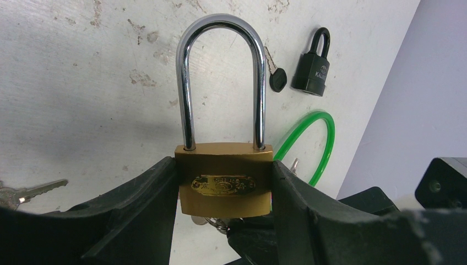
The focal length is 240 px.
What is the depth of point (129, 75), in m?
0.17
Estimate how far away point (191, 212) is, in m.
0.14
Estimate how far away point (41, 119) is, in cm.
14.6
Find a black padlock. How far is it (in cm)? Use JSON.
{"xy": [308, 80], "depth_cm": 30.7}
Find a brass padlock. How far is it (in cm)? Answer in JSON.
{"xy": [224, 168], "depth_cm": 13.4}
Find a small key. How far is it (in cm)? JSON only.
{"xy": [277, 77], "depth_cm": 28.9}
